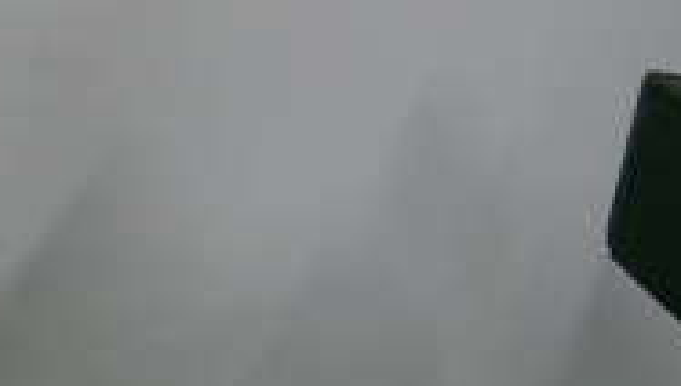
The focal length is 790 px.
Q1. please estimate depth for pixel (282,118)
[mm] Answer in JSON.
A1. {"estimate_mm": 139}

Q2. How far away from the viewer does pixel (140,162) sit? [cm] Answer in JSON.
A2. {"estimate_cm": 13.2}

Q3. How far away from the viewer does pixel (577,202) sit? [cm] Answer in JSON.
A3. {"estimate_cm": 14.1}

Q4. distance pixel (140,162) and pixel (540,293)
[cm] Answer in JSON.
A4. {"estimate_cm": 6.8}

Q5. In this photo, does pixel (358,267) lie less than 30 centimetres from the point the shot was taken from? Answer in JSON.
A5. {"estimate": true}

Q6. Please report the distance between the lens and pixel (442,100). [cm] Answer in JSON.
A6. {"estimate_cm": 14.5}

